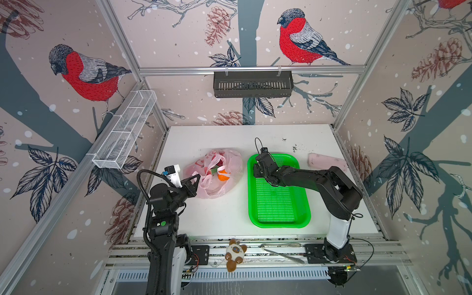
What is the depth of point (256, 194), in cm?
92.5
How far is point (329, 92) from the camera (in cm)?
110.1
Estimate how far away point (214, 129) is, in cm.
130.0
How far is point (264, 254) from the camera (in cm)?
76.0
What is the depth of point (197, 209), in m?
0.879
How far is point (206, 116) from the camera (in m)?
1.242
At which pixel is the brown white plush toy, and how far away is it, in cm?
(235, 252), 72.5 cm
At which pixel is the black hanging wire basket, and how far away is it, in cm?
(227, 84), 97.4 cm
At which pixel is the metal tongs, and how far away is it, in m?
(295, 245), 0.771 m
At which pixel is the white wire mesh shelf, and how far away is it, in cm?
(135, 112), 88.9 cm
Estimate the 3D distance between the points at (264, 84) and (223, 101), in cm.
27.9
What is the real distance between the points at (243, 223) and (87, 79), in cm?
87.0
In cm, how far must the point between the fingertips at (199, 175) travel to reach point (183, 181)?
8.6
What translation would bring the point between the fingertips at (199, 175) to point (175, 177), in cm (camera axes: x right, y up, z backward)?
-6.7, 1.0, 9.2
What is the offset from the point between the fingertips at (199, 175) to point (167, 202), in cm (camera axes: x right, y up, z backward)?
-6.4, -5.7, 17.4
